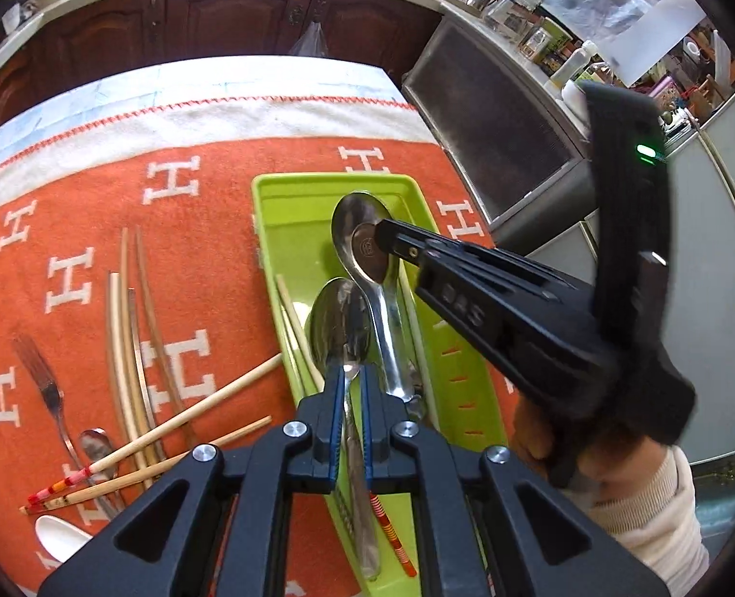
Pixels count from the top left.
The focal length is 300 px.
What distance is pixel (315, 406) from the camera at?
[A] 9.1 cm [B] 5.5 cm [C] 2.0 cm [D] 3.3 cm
A
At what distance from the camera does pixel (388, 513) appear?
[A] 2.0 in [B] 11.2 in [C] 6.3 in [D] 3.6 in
C
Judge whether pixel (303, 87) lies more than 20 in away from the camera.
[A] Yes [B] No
B
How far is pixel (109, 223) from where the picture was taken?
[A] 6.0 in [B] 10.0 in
A
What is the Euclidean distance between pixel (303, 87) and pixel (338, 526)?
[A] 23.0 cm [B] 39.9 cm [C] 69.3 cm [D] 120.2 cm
B
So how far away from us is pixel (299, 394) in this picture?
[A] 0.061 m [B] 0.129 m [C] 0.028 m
B
